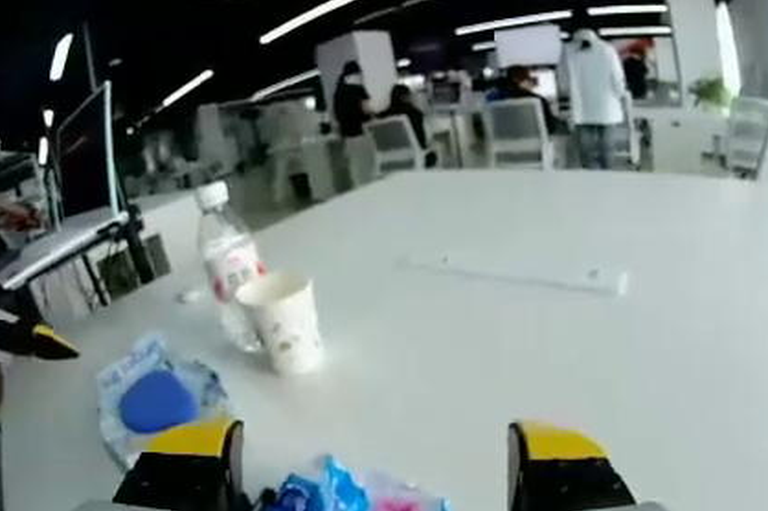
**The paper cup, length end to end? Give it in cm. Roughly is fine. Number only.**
10

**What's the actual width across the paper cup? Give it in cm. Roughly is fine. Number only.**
6

